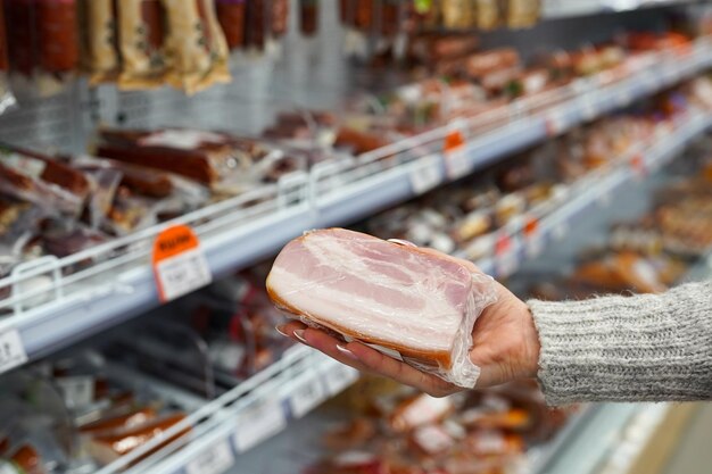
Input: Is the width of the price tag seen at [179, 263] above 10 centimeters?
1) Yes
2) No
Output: 2) No
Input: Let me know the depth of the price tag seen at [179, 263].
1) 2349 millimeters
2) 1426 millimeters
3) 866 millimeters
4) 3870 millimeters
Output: 2) 1426 millimeters
